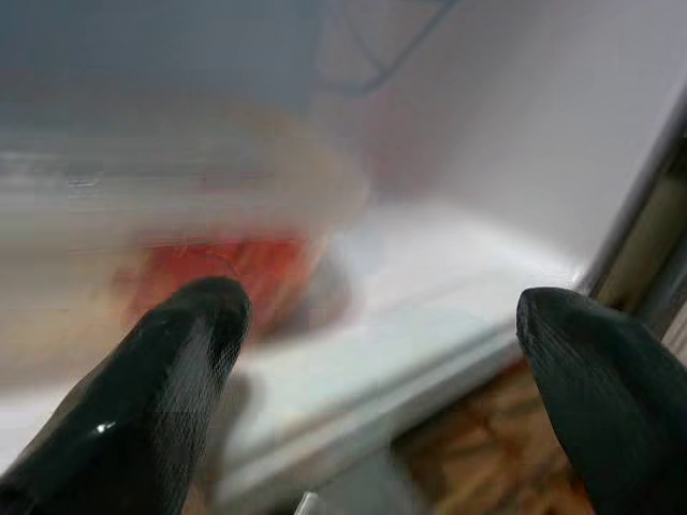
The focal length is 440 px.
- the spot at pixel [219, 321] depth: 3.3in
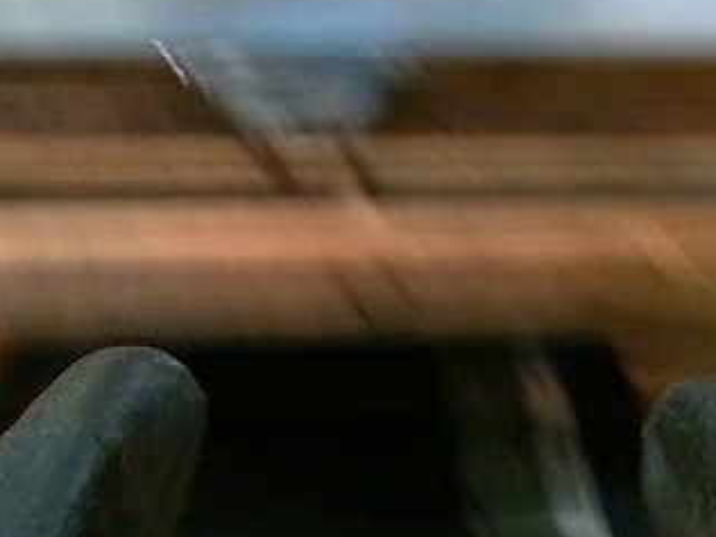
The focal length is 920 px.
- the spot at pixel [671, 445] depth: 3.7in
